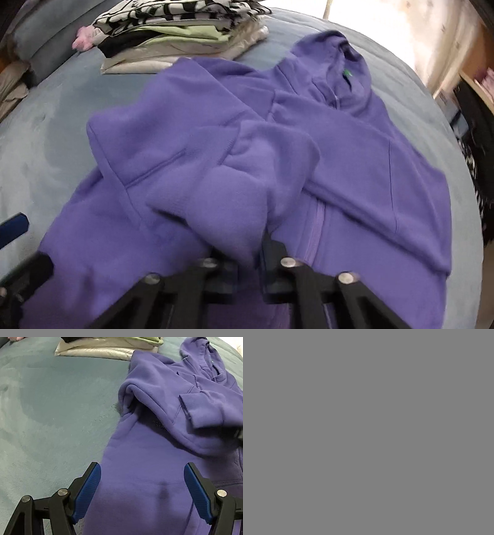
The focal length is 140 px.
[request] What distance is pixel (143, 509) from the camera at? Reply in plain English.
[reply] That's 5.5 inches.
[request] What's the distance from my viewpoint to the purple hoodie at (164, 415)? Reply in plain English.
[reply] I'd estimate 7.0 inches.
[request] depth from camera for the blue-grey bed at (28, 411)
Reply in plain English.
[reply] Roughly 8.3 inches from the viewpoint.
